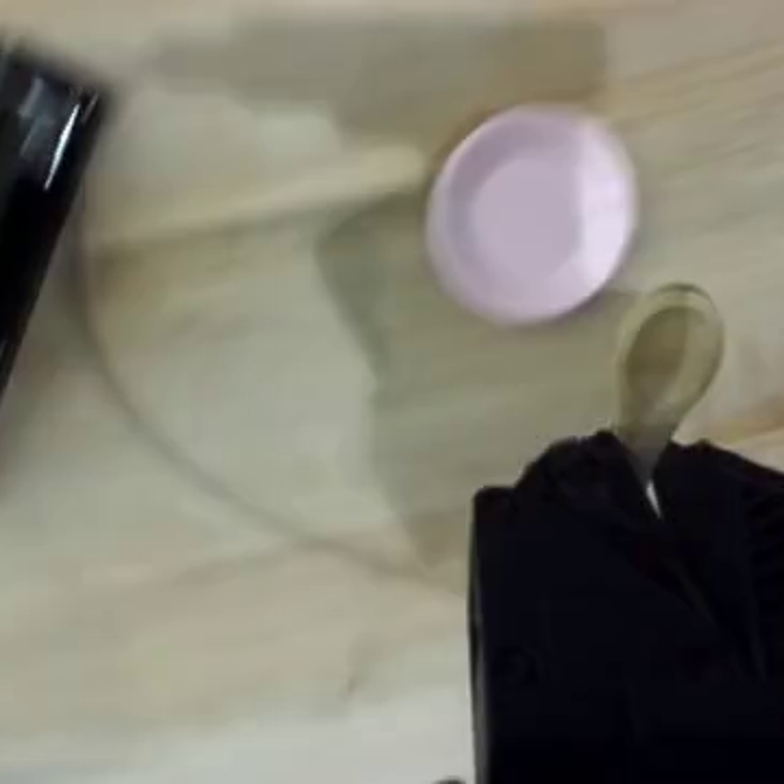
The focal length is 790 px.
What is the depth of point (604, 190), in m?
0.31
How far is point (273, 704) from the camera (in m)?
0.37
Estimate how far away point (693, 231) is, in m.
0.33
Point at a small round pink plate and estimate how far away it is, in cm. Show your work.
Location: (532, 205)
Endpoints: (531, 107), (531, 321)
Size in the image = 321 - 107 = 214 px
Physical size ≈ 8.2 cm
Distance from the camera = focal length × physical size / size in the image = 790 × 8.2 / 214 = 30.3 cm
